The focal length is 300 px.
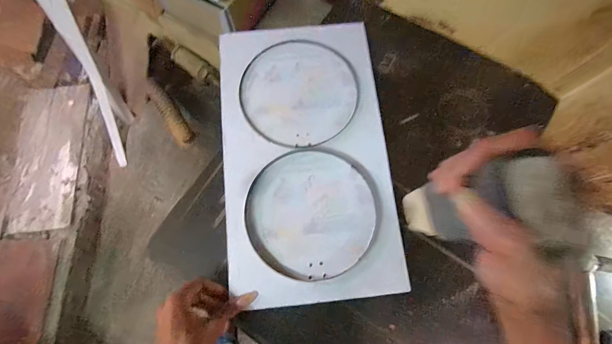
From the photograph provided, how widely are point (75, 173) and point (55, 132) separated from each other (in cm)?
18.1

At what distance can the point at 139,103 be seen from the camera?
130.5 centimetres

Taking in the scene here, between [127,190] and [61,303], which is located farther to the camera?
[127,190]

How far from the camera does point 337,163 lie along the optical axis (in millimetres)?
482

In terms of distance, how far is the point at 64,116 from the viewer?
1.20 m

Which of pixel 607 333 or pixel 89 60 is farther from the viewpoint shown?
pixel 89 60

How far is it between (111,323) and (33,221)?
474mm

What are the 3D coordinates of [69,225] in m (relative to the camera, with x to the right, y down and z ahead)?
(-0.887, 0.200, 1.128)

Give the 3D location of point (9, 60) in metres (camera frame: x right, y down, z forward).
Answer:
(-1.315, -0.493, 1.336)

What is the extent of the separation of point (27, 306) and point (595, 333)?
1528 millimetres

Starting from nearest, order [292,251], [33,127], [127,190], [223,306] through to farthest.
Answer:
1. [223,306]
2. [292,251]
3. [33,127]
4. [127,190]

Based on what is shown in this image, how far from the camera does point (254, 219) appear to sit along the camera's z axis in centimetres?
46.0

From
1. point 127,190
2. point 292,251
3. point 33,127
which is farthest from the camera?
point 127,190

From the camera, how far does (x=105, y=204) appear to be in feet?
4.19

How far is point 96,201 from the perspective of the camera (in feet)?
4.03

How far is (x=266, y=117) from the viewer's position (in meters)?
0.51

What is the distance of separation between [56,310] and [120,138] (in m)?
0.69

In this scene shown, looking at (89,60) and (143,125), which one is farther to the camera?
(143,125)

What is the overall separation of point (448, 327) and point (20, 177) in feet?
5.00

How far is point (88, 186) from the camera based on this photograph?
1.20 metres

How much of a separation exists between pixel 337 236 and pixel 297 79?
0.28 meters

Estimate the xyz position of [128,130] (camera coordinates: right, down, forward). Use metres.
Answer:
(-0.769, -0.180, 1.302)

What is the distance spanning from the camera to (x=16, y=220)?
112.3 centimetres
